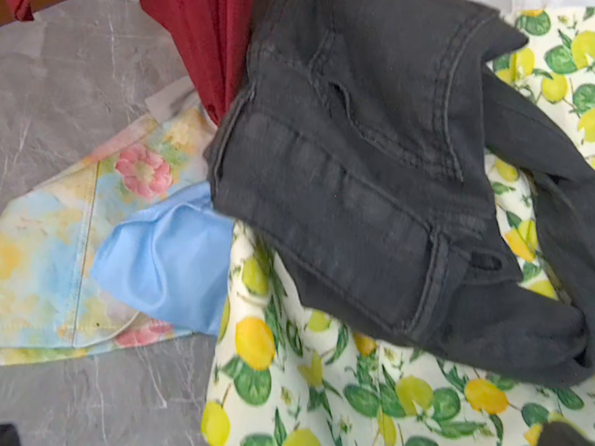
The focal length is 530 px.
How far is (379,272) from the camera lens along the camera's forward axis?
28.7 centimetres

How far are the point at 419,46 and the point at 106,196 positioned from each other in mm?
254

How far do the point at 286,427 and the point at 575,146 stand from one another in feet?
0.833

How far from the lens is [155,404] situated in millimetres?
336

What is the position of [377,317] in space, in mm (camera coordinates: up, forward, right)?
(-46, 295, 42)

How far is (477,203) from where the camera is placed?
28.7 centimetres

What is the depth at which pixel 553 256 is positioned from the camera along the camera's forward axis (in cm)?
36.7

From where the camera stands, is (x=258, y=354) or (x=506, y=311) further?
(x=506, y=311)

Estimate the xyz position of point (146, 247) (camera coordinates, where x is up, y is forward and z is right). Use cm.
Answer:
(-1.3, 34.7, -9.9)

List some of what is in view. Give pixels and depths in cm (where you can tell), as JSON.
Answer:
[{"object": "pastel tie-dye cloth", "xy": [46, 262]}, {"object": "lemon-print cloth", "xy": [399, 426], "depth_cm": 31.1}, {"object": "dark grey denim garment", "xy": [392, 180], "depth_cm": 28.3}]

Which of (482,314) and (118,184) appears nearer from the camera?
(482,314)

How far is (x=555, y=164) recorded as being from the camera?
0.352m

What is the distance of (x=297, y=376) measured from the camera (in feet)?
0.903

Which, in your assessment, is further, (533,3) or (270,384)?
(533,3)

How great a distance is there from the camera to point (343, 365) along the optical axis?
31.0 cm

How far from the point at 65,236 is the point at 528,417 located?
1.014ft

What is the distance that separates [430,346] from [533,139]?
0.486 feet

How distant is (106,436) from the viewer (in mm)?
321
